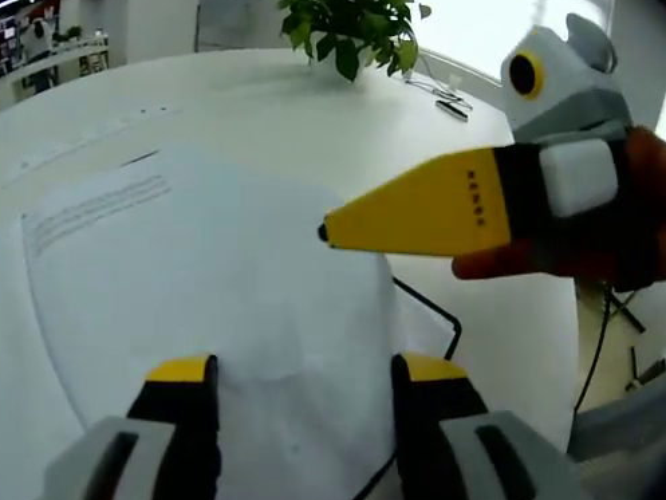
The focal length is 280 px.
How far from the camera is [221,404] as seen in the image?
10.4cm

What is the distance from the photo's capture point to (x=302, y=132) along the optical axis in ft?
1.133

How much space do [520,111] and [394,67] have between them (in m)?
0.668

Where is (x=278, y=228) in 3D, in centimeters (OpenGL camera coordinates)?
(-3.7, 1.5, -19.0)

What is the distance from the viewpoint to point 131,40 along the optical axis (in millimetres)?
1428

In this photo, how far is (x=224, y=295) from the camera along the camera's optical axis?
14.5cm

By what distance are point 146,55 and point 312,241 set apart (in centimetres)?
278.0

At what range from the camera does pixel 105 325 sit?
0.109 meters

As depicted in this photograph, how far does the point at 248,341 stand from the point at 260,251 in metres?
0.062

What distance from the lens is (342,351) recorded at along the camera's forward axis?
0.134 metres

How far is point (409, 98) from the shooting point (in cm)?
68.6

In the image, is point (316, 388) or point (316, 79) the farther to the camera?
point (316, 79)

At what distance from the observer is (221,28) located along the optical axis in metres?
2.238

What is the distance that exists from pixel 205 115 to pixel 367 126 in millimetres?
247

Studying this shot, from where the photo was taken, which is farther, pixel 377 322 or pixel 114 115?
pixel 114 115

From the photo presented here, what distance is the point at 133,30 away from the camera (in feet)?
4.480

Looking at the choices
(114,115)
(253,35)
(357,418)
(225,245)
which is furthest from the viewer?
(253,35)

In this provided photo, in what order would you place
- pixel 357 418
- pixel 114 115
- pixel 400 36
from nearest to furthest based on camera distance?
pixel 357 418
pixel 114 115
pixel 400 36

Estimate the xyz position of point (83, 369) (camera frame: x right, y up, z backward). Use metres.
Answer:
(-0.120, -0.064, -0.089)

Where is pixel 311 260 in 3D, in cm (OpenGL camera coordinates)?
(-1.3, -0.7, -17.3)

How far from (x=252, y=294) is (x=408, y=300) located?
0.310 feet

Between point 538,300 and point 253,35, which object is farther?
point 253,35
